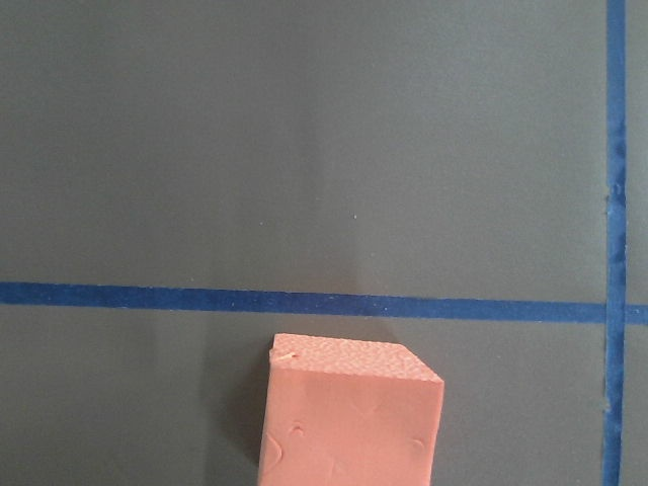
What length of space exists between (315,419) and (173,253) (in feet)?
0.33

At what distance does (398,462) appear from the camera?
0.504 ft

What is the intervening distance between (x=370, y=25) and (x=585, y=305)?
0.546 feet

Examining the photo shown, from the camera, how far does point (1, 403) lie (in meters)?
0.20

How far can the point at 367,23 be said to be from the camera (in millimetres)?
218

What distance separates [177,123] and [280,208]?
0.06 m

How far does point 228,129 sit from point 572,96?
0.537ft

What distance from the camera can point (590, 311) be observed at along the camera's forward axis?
0.22m

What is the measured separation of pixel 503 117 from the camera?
0.22m

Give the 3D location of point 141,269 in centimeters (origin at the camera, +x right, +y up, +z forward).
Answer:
(-8.1, -1.1, 20.8)

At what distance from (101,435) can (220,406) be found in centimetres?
5.2

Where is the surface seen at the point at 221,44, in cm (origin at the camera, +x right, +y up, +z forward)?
(-4.7, 9.1, 21.2)

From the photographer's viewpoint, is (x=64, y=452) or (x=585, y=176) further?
(x=585, y=176)

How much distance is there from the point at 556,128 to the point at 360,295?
0.12 metres

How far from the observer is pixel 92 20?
0.683 ft

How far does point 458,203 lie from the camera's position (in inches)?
8.67

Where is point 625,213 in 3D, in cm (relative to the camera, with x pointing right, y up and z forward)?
(14.5, 1.6, 22.6)

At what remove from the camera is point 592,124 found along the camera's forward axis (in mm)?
226

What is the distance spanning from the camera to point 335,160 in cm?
21.6
